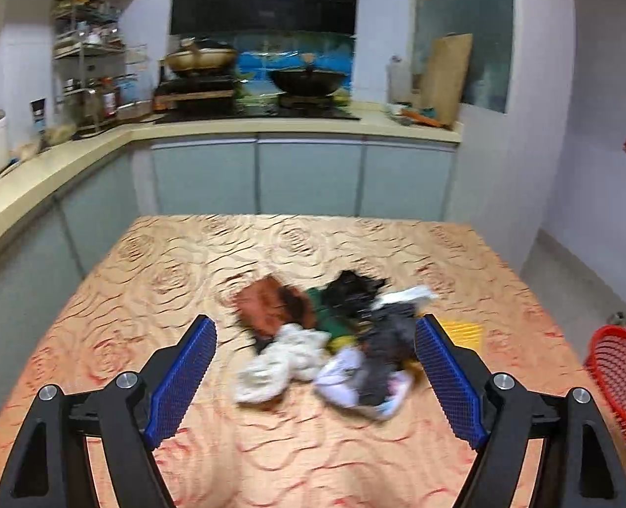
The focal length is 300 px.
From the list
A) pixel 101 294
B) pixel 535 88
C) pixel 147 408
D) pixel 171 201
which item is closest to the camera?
pixel 147 408

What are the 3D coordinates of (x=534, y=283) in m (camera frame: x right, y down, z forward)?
(1.363, 0.194, 1.510)

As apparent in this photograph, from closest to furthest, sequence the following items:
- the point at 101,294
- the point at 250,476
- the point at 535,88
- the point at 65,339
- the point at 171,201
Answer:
the point at 250,476 → the point at 65,339 → the point at 101,294 → the point at 535,88 → the point at 171,201

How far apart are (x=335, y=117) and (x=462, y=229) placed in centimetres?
68.4

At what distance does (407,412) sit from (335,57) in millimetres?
1507

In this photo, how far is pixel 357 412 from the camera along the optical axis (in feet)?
0.768

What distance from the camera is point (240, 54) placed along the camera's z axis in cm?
118.7

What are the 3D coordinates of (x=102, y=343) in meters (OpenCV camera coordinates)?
(-0.230, 0.100, 0.265)

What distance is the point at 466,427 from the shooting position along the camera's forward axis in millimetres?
64

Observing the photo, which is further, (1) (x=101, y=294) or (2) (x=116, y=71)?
(2) (x=116, y=71)

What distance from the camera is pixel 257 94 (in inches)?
51.79

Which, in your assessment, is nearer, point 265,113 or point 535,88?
point 535,88

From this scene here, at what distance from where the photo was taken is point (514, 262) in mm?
1049

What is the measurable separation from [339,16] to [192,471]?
60.75 inches

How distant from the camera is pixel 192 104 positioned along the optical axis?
103.9 cm

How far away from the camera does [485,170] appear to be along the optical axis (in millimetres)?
895

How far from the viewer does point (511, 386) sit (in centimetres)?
6.6

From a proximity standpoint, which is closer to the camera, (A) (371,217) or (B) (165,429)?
(B) (165,429)

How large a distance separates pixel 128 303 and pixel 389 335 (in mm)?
303

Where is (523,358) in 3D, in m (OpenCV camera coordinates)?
(0.240, 0.122, 0.273)

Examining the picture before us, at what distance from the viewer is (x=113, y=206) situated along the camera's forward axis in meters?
0.755

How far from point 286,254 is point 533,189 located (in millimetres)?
955

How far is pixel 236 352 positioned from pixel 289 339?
7.2 centimetres
